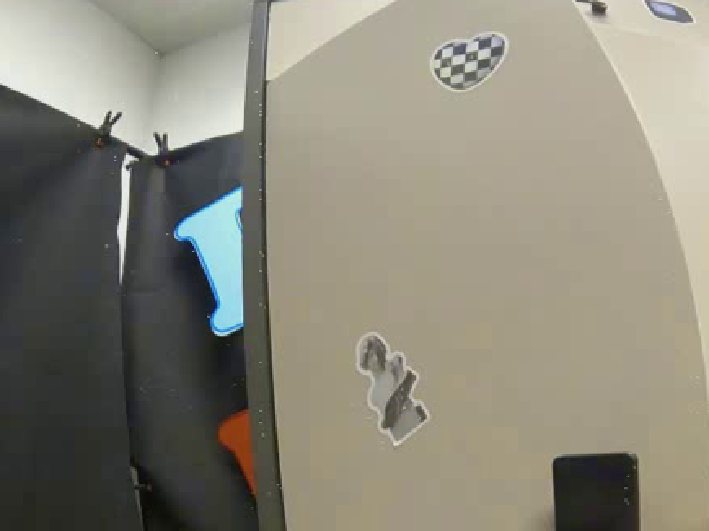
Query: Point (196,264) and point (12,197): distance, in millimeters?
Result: roughly 420 millimeters
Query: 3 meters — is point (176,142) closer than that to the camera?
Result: yes
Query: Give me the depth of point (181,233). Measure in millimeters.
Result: Around 1081 millimeters.
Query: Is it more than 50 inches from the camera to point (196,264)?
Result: no
